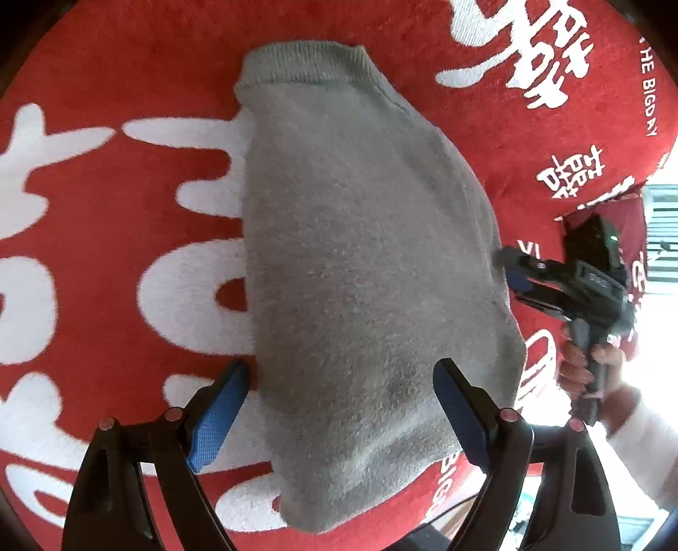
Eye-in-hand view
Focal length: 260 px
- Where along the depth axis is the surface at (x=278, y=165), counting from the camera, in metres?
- 0.133m, roughly.
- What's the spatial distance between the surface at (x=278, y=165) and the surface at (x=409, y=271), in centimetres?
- Around 10.0cm, point to point.
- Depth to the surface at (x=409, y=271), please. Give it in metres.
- Close to 0.157m.
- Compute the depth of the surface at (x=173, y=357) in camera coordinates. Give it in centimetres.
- Its depth is about 11.4cm.
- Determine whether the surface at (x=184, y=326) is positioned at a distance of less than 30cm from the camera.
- yep
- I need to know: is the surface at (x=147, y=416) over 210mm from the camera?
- nope
